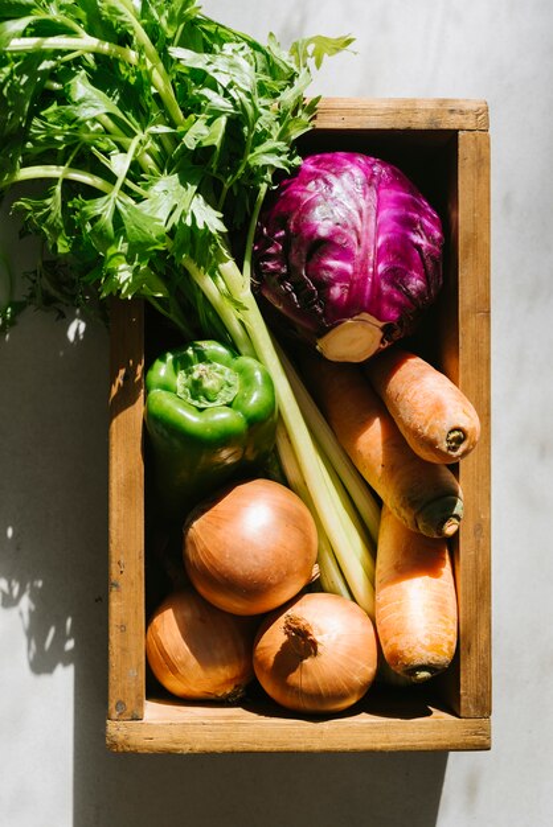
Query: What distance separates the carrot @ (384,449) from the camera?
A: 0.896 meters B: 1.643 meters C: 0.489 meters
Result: A
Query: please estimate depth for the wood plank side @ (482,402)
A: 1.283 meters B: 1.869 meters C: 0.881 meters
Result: C
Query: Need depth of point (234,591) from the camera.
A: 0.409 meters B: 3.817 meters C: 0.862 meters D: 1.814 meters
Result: C
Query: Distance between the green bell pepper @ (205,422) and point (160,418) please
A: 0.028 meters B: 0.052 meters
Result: A
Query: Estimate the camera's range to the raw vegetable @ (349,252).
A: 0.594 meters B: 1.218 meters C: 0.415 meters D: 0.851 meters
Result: D
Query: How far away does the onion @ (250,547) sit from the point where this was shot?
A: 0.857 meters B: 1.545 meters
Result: A
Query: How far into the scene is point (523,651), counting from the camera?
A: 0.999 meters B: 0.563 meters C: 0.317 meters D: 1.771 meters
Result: A
